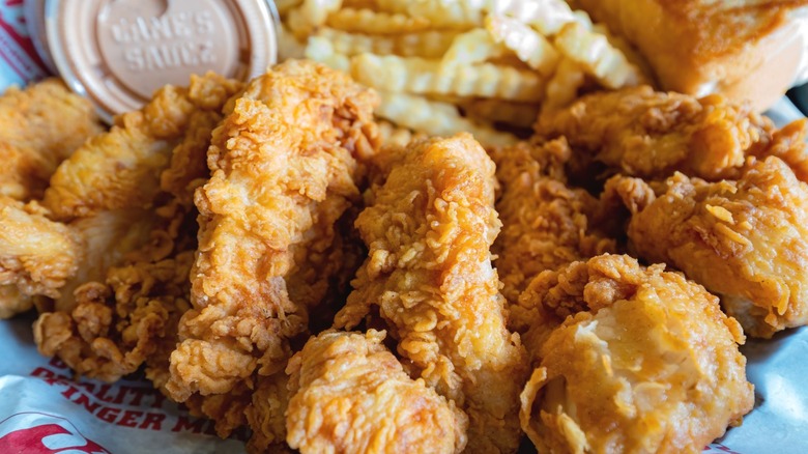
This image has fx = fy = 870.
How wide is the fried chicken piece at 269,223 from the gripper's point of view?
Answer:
approximately 4.5 cm
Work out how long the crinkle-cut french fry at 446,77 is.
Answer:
approximately 7.1 cm
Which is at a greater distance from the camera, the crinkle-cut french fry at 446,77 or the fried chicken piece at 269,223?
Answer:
the crinkle-cut french fry
